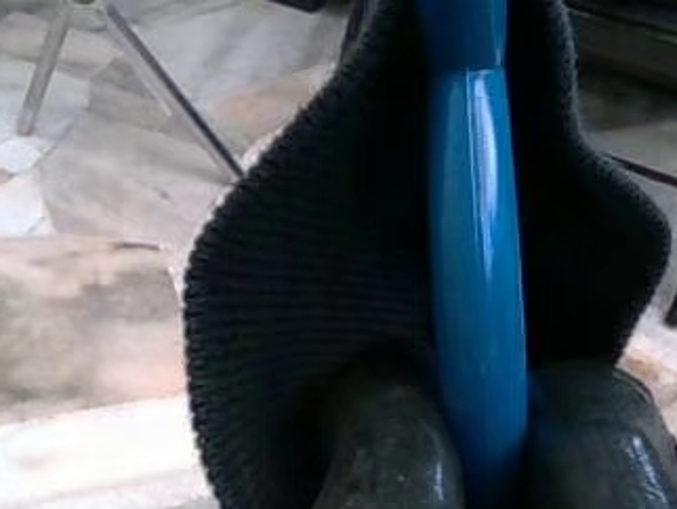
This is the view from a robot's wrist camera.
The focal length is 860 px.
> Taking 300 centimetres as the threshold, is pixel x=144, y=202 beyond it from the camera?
Nope
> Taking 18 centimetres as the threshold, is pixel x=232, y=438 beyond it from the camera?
Nope
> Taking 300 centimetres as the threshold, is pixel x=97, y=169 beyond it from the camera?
Nope
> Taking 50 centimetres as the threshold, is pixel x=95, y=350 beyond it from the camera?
Yep
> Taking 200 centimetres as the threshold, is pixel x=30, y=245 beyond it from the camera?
Nope
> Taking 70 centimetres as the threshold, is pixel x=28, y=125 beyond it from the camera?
Yep
